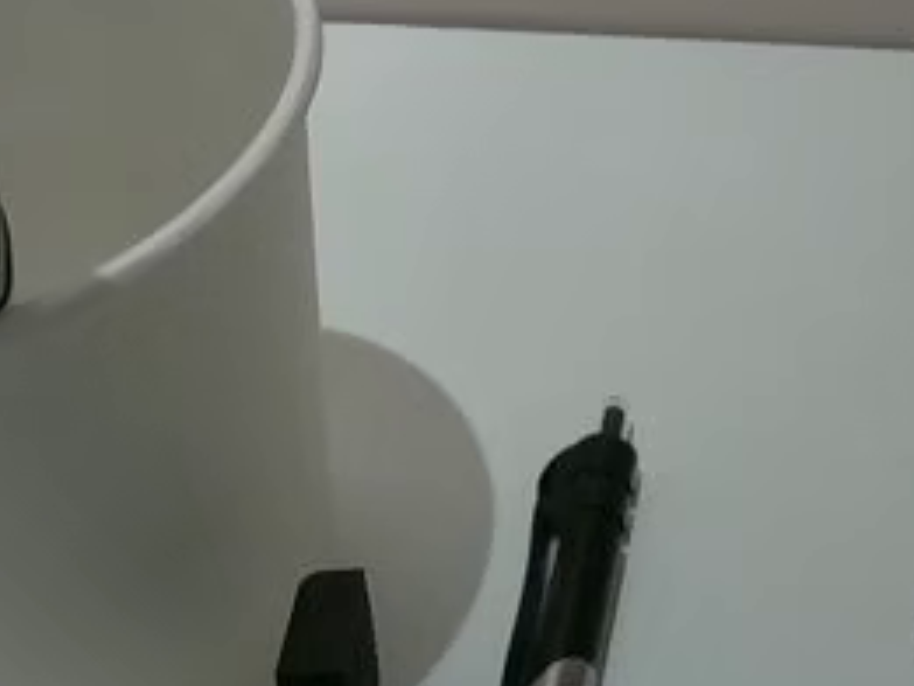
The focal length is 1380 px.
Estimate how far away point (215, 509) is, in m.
0.165
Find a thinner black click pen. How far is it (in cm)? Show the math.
Position in the image: (551, 663)
Endpoints: (509, 653), (603, 670)
Size in pixels = √((603 - 509)² + (670 - 653)²) = 96 px
Actual size ≈ 1.5 cm
Distance = focal length · actual size / size in pixels = 1380 · 1.5 / 96 = 21.6 cm
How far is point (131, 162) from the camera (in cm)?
20.0
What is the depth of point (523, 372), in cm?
26.4
